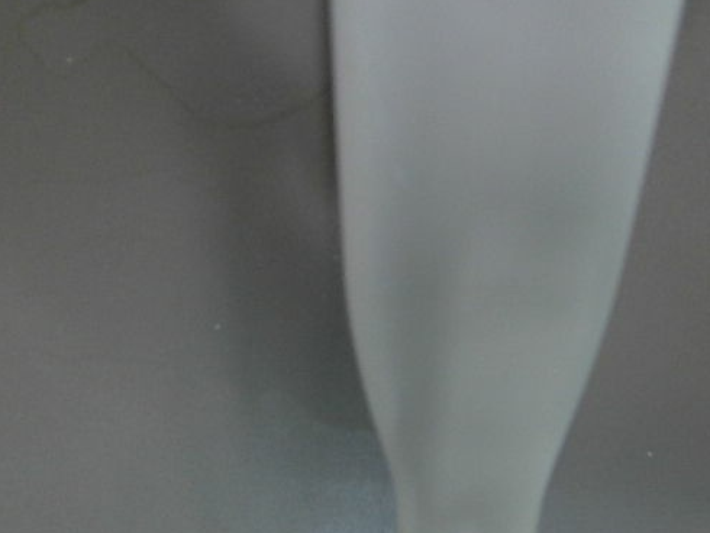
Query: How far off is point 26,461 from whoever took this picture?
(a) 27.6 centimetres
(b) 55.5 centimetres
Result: (a)
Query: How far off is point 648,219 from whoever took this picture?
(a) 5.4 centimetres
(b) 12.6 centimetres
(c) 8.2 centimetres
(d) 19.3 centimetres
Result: (d)
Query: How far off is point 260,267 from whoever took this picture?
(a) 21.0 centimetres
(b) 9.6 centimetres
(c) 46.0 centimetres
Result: (a)
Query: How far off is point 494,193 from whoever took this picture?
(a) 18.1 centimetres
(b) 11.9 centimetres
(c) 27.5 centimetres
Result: (a)
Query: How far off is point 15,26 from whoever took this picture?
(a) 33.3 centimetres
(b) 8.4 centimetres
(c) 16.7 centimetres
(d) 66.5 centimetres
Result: (c)
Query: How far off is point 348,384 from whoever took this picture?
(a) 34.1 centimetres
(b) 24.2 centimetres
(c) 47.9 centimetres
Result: (b)
